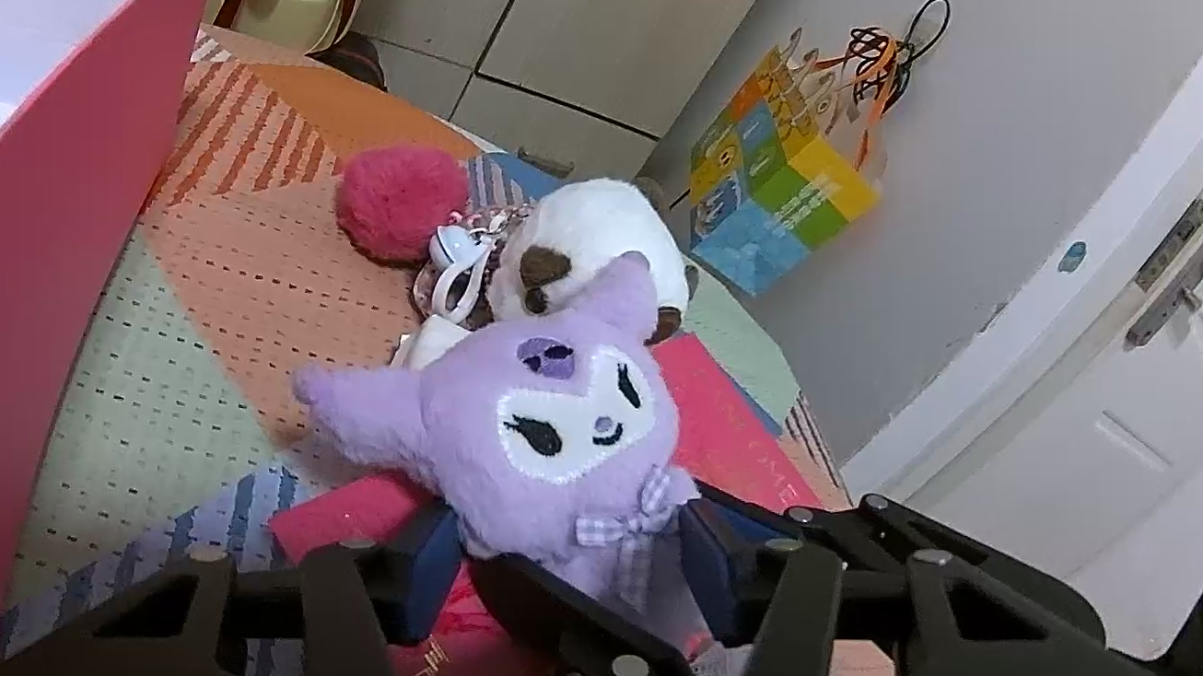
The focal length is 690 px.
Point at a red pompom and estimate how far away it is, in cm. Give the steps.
Position in the image: (396, 193)
Edges: (336, 200), (466, 206)
Size in the image = sqrt((466 - 336)^2 + (206 - 200)^2) = 130 px
True size: about 5.6 cm
Distance = focal length * true size / size in the image = 690 * 5.6 / 130 = 29.7 cm
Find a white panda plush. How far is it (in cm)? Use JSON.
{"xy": [580, 227], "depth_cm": 23.2}
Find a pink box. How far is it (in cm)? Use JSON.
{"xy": [2, 185], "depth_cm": 8.3}
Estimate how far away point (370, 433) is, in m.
0.157
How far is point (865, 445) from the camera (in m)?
0.666
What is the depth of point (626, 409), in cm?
16.6
